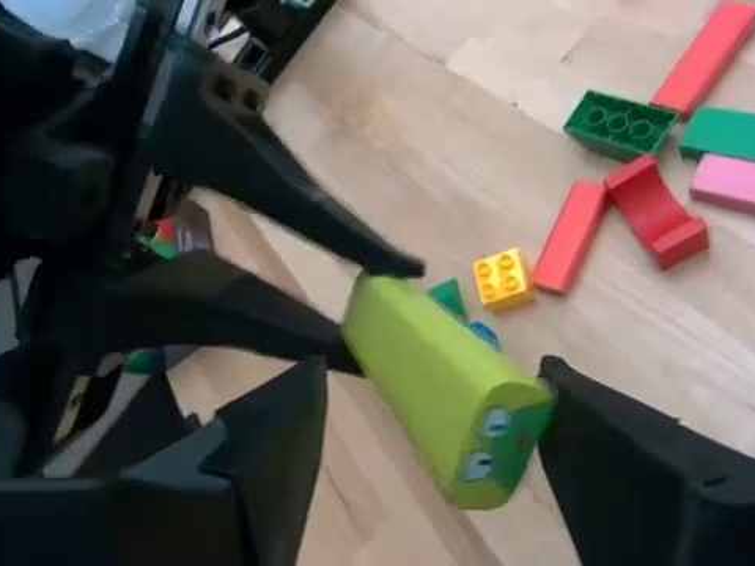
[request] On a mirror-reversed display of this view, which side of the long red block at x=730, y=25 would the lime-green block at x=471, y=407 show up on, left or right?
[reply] right
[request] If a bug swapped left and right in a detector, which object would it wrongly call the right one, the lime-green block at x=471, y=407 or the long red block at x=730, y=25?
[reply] the lime-green block
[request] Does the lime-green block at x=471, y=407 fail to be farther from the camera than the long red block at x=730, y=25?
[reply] yes
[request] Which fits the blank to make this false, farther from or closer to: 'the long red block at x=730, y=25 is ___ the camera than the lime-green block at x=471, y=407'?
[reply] closer to
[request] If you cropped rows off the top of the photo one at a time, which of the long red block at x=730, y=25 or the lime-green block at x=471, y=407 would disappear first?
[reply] the long red block
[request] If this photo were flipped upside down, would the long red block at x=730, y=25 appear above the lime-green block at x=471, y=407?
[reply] no
